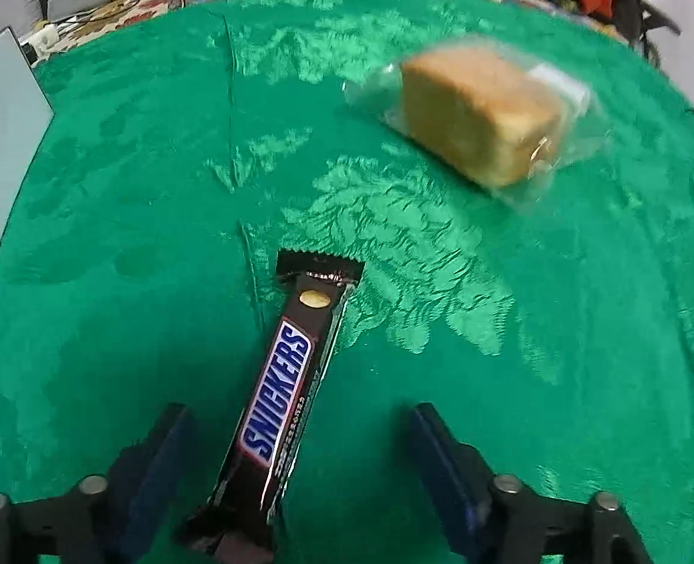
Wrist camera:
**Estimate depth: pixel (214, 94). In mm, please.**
217 mm

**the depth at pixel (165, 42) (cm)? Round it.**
27 cm

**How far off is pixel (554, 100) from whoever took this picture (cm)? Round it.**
14 cm

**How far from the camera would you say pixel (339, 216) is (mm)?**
165 mm

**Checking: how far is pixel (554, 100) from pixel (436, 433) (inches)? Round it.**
6 in

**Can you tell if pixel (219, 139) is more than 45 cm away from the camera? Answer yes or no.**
No

